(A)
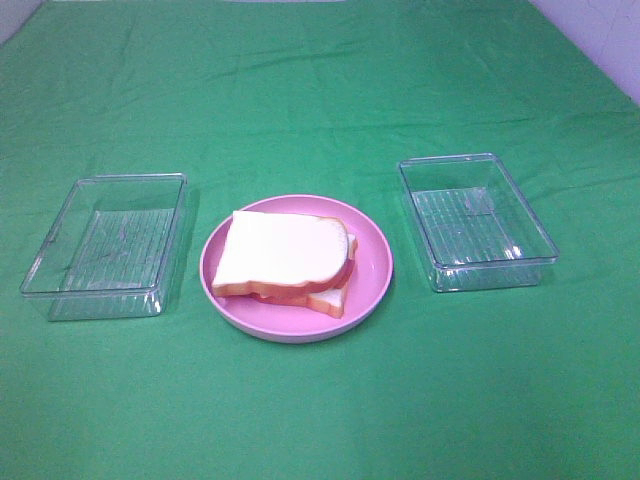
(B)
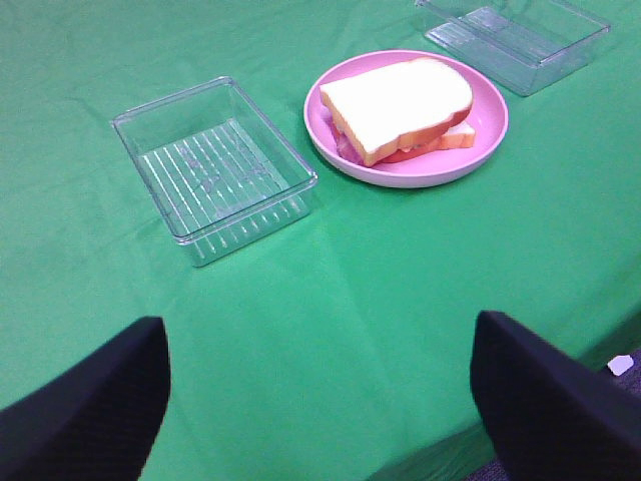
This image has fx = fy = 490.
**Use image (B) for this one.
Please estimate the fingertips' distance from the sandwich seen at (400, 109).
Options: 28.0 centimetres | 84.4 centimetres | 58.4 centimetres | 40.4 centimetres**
40.4 centimetres

